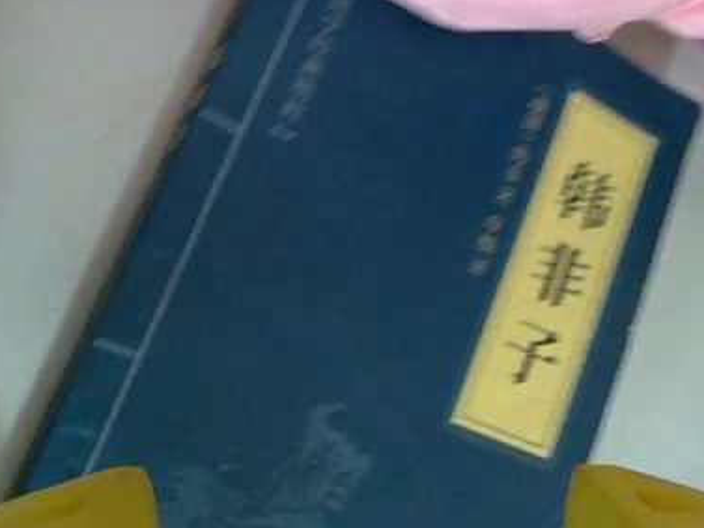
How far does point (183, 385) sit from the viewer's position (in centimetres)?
15.0

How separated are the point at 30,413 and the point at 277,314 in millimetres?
52

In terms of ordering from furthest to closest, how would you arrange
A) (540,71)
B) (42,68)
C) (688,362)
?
(688,362) → (540,71) → (42,68)

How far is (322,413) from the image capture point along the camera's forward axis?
165 millimetres

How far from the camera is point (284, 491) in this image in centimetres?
16.3

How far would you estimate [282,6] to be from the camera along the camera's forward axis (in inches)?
5.87

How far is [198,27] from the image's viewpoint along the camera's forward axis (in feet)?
0.487

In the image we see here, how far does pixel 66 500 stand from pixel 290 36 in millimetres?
102

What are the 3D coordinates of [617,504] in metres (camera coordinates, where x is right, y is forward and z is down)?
(0.028, 0.079, 0.026)

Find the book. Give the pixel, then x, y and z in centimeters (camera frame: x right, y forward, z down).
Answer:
(366, 327), at (0.3, 16.8, 1.4)

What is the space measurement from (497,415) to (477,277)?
0.036 m

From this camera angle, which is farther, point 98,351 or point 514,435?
point 514,435

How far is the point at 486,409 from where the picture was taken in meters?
0.186

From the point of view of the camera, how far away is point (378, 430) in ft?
0.565

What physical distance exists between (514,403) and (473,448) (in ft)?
0.053

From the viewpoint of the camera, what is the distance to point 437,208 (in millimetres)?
172

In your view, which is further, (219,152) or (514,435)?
(514,435)

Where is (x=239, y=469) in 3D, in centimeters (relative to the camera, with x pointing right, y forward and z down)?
(-2.4, 15.8, 4.4)
